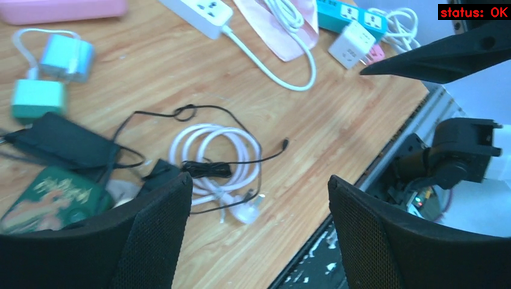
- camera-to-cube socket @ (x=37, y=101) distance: 26.7 cm.
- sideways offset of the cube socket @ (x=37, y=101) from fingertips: 23.3 cm to the left.
